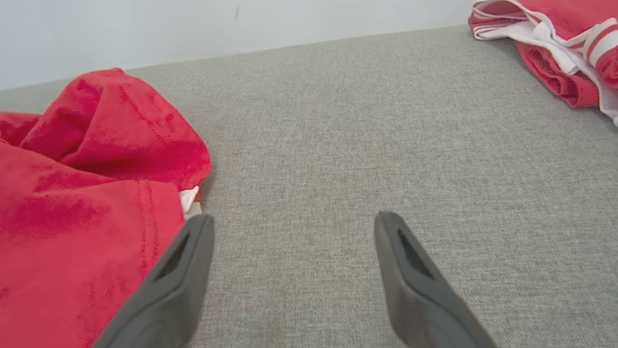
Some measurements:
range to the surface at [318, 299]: 16 cm
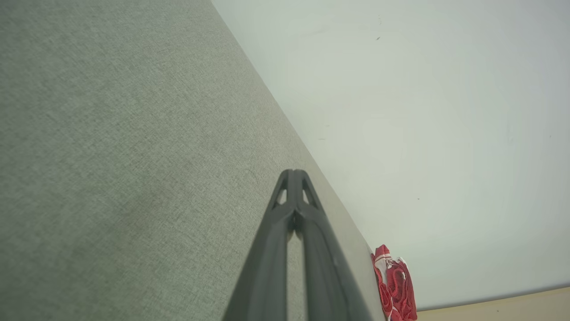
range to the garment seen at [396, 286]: 57 cm
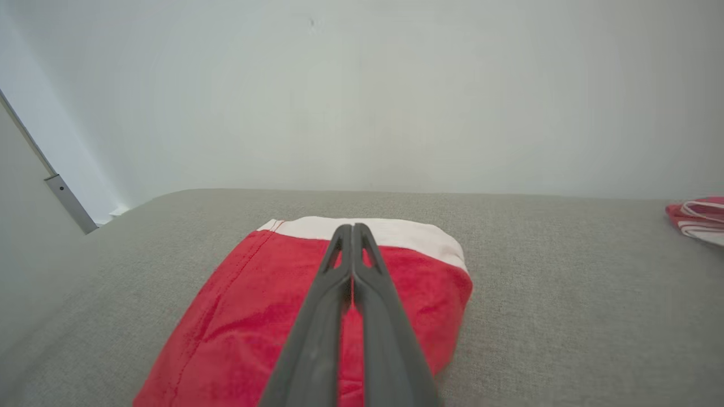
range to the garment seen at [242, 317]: 17 cm
